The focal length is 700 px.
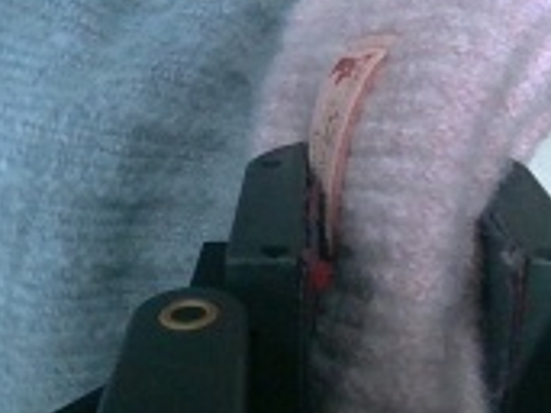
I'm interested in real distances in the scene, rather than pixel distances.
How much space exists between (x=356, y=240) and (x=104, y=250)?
0.040 m

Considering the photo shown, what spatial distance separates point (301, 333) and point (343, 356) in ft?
0.034

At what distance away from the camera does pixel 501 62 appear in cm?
8.6

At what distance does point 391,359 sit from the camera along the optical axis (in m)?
0.078

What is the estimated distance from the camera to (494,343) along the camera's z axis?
0.078m

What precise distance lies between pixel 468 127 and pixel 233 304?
3.6 cm

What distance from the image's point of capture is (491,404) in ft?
0.261

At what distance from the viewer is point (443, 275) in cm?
7.9

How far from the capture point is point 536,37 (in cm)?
9.0

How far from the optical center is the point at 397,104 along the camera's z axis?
8.8cm

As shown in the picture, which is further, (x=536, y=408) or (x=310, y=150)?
(x=310, y=150)

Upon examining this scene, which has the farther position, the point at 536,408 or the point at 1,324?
the point at 1,324

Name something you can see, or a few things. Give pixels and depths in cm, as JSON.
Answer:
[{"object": "pink woolly cuff", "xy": [433, 140], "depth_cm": 8.4}]

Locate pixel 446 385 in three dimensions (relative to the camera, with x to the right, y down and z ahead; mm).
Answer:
(19, 20, 79)

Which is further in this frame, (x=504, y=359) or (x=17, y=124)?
(x=17, y=124)

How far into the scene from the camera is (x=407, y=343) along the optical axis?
77 mm

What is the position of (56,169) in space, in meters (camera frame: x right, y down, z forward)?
(-0.031, -0.005, 0.101)
